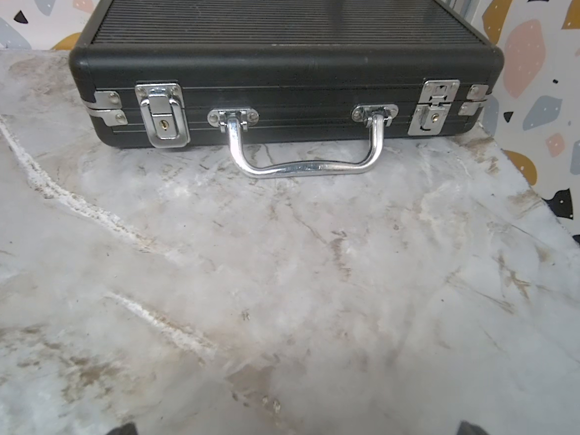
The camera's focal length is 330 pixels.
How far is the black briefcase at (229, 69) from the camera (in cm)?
22.5
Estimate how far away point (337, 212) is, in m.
0.227
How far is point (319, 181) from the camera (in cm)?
24.4
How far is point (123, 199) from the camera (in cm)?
22.0
